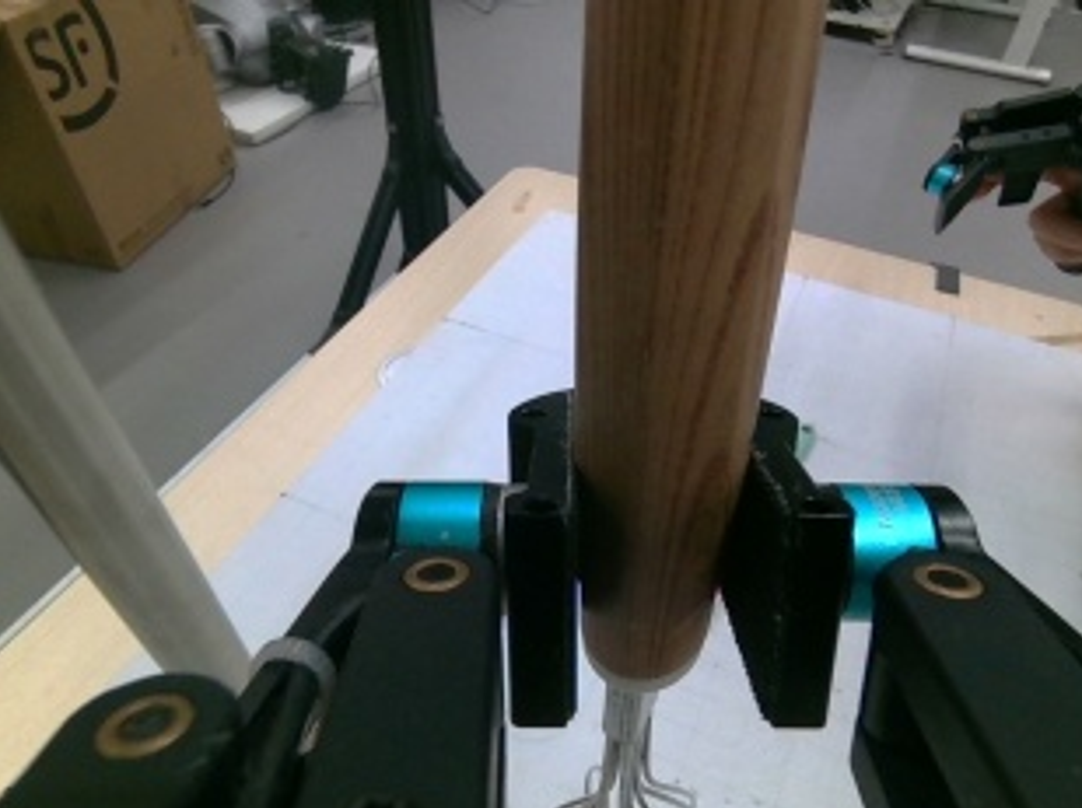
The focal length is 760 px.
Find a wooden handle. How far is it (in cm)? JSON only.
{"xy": [702, 64], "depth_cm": 6.1}
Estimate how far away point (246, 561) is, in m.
0.450
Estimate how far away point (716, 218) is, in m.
0.068
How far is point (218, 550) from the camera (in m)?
0.455
